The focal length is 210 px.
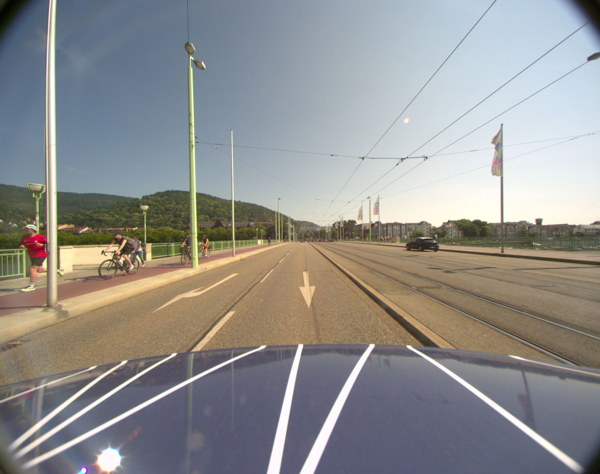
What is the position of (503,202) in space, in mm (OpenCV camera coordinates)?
(15538, -2855, 16168)

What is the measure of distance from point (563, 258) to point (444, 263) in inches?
314

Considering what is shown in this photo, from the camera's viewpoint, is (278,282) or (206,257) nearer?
(278,282)

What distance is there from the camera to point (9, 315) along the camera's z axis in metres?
4.48

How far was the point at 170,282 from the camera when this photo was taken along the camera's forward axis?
7706 millimetres

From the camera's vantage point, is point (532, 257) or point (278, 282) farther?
point (532, 257)

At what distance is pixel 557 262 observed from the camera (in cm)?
1225

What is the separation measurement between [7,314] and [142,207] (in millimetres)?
9938

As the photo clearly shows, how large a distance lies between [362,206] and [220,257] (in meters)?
45.1

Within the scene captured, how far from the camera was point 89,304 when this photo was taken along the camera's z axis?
5.23 metres

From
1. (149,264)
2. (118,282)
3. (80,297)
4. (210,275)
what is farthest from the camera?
(149,264)

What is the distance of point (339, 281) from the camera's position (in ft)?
25.0

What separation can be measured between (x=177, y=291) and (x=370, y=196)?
4725 cm

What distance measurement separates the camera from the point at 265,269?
11.4 m

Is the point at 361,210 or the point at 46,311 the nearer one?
the point at 46,311

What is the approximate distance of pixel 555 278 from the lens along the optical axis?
7.76 meters

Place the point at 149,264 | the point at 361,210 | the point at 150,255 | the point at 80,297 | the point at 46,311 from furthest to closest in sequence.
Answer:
1. the point at 361,210
2. the point at 150,255
3. the point at 149,264
4. the point at 80,297
5. the point at 46,311

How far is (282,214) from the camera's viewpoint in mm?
55115

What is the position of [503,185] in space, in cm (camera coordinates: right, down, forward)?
(1555, -411, 1616)

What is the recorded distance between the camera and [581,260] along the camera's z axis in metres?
11.6

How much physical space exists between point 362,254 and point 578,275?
10.6 m

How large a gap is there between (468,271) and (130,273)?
13.5 metres

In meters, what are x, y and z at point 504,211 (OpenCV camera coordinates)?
(15.55, -2.16, 16.15)
